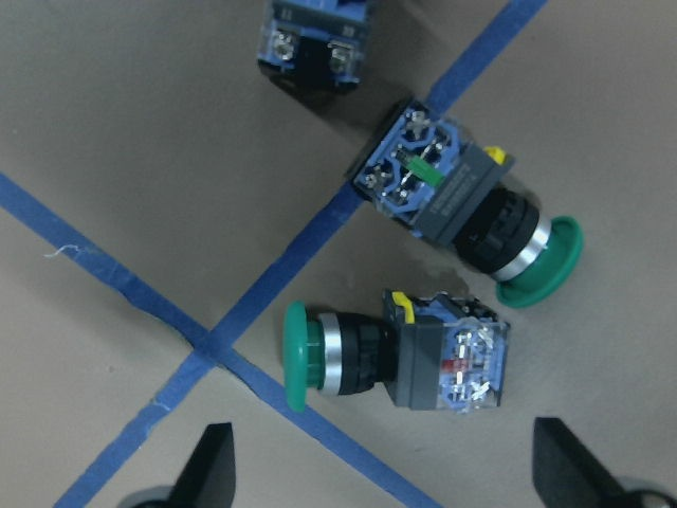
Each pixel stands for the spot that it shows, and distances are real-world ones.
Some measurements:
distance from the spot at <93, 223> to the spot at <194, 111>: 54 mm
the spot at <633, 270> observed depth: 203 mm
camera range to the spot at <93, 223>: 175 mm
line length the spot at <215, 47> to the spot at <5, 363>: 140 mm
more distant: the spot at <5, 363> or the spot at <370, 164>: The spot at <5, 363>
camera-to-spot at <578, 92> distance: 183 mm
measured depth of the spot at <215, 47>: 166 mm
